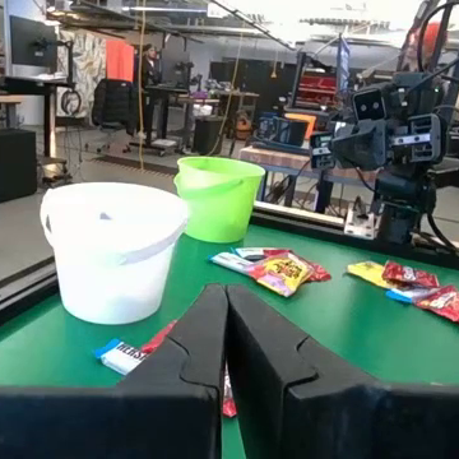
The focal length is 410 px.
1. from the fingertips, is the white bucket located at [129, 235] under 13 cm away
Nope
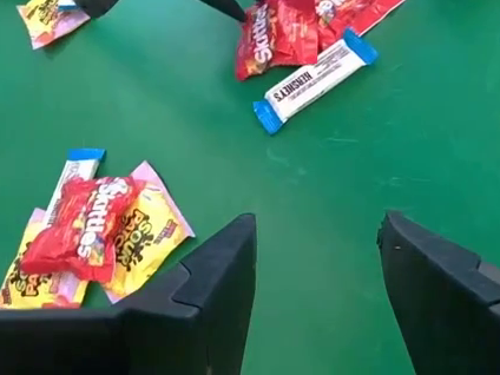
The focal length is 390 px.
2. from the fingertips, is the yellow packet located at [28, 291] under 20 cm away
Nope
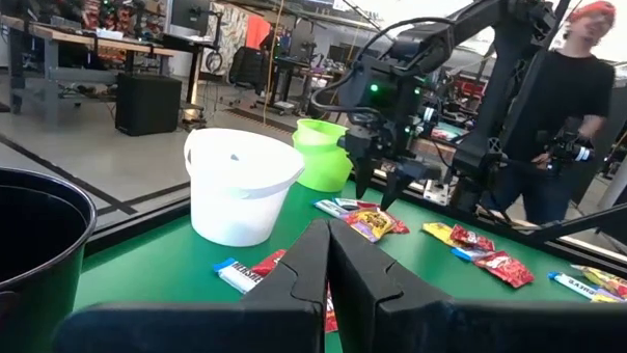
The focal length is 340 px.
3. from the fingertips, is the black bucket located at [30, 214] under 60 cm away
Yep
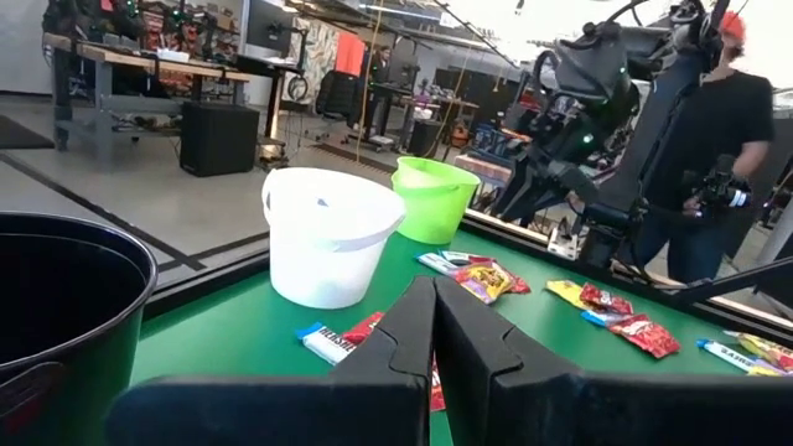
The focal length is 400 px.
4. from the fingertips, is the white bucket located at [345, 227] under 20 cm away
Nope
